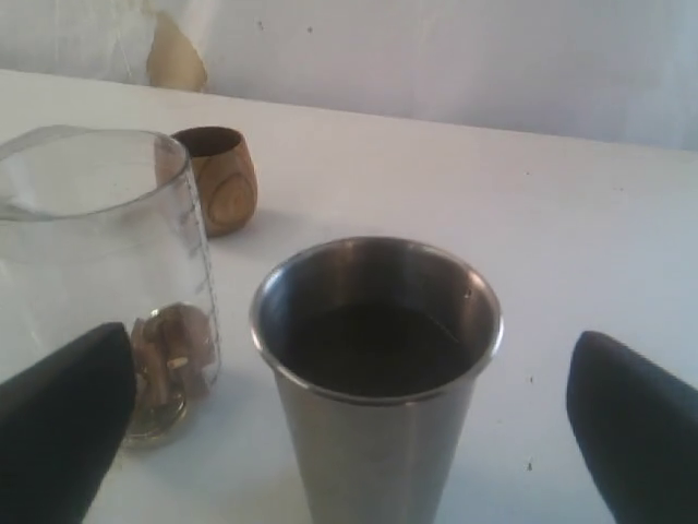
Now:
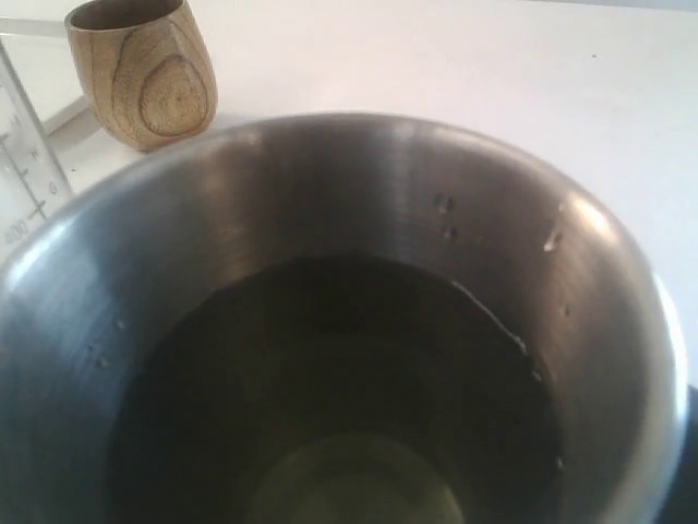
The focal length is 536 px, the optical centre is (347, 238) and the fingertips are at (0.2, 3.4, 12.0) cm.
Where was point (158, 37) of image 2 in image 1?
[226, 162]
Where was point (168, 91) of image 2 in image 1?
[229, 196]
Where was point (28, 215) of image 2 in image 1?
[204, 280]
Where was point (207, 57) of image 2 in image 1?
[254, 172]
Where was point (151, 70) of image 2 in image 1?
[220, 183]
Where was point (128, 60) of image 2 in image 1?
[205, 176]
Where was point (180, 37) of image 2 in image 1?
[240, 161]
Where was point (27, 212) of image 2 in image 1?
[203, 277]
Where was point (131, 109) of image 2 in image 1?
[203, 208]
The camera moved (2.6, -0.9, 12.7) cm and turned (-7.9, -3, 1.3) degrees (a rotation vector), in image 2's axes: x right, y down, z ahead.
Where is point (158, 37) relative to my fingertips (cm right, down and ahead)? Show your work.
In image 1: (226, 162)
Lens distortion: small
Corrected for the turn = (226, 162) rotated by (7.9, 3, -1.3) degrees = (250, 88)
Shift in x = 250 - 158 = 92 px
Pixels from centre = 250 - 347 = -97 px
Depth = (focal length * move right - pixels from centre * move ahead) / shift = (536 * 2.6 - (-97) * 12.7) / 92 = (1393.6 - (-1231.9)) / 92 = 2625.5 / 92 = 28.5 cm
Right of the camera: about -9.9 cm
Down from the camera: about -10.5 cm
From the fingertips = (right, down, depth) - fingertips = (-9.9, -10.5, 28.5) - (0.2, 3.4, 12.0) = (-10.1, -13.9, 16.5) cm
Between the fingers? no
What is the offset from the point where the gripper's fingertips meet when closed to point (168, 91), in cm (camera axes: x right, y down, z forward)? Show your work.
In image 1: (229, 196)
Lens distortion: small
Corrected for the turn = (229, 196) rotated by (7.9, 3, -1.3) degrees = (254, 124)
Shift in x = 254 - 168 = 86 px
Pixels from centre = 254 - 347 = -93 px
Depth = (focal length * move right - pixels from centre * move ahead) / shift = (536 * 2.6 - (-93) * 12.7) / 86 = (1393.6 - (-1181.1)) / 86 = 2574.7 / 86 = 29.9 cm
Right of the camera = (x - centre x) * depth / focal length = (168 - 347) * 29.9 / 536 = -10.0 cm
Down from the camera = (y - centre y) * depth / focal length = (91 - 238) * 29.9 / 536 = -8.2 cm
From the fingertips = (right, down, depth) - fingertips = (-10.0, -8.2, 29.9) - (0.2, 3.4, 12.0) = (-10.2, -11.6, 17.9) cm
Between the fingers? no
